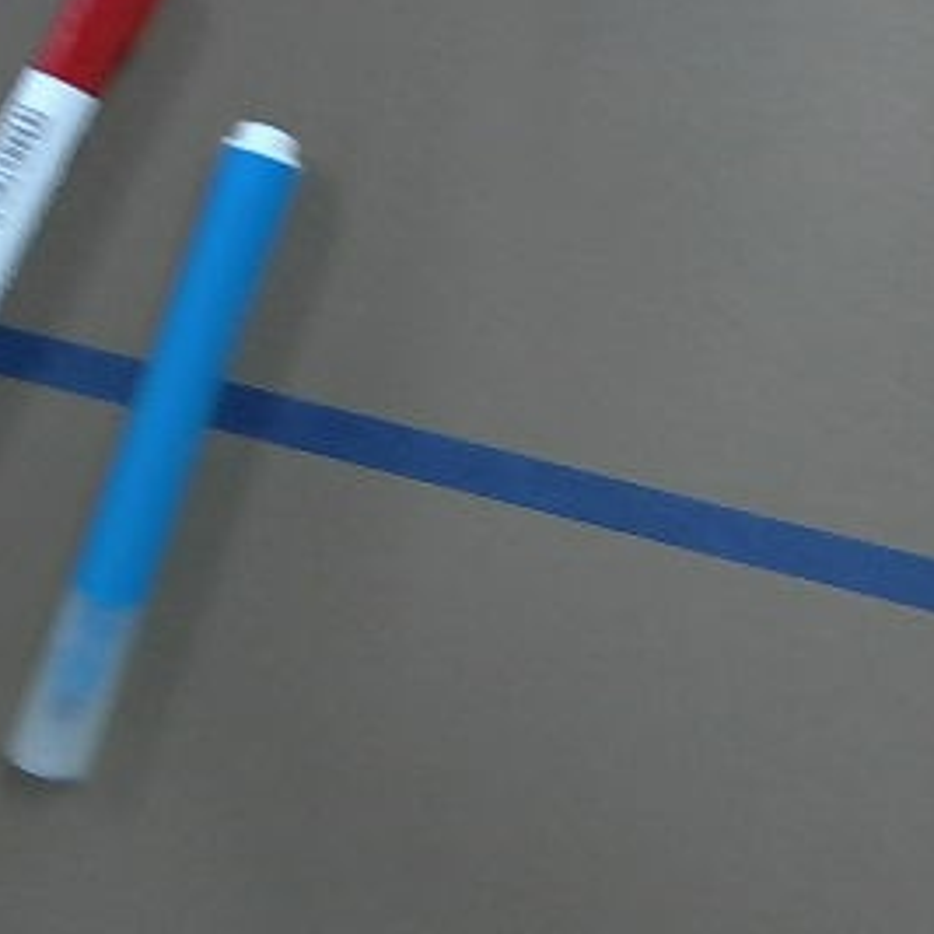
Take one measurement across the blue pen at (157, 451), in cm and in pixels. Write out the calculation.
Real span ≈ 13.7 cm
Endpoints: (42, 774), (275, 125)
Span in pixels = √((275 - 42)² + (774 - 125)²) = 690 px
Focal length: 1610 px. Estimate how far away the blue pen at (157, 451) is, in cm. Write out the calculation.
Distance from the camera = focal length · real span / span in pixels = 1610 · 13.7 / 690 = 32.0 cm
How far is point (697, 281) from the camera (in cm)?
32.1
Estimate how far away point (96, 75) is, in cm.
32.0
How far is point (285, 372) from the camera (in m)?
0.324
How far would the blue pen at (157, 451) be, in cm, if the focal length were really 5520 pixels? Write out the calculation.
Distance from the camera = focal length · real span / span in pixels = 5520 · 13.7 / 690 = 109.6 cm
